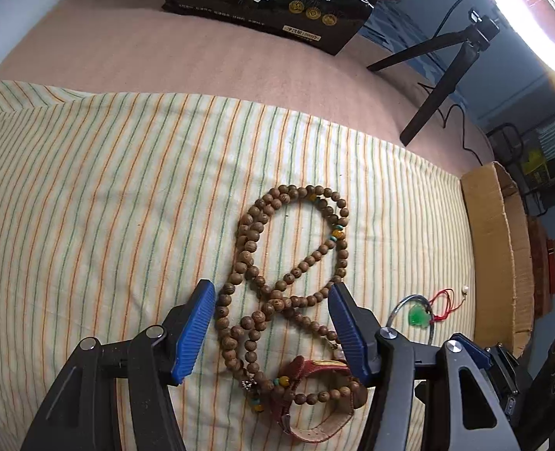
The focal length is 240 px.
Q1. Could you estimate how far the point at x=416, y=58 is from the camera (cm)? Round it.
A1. 43 cm.

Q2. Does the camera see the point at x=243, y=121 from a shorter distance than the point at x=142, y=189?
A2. No.

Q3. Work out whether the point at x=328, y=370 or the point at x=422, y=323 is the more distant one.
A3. The point at x=422, y=323.

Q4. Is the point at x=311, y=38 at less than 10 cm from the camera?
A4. No.

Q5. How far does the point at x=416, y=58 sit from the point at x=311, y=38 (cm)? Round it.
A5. 44 cm.

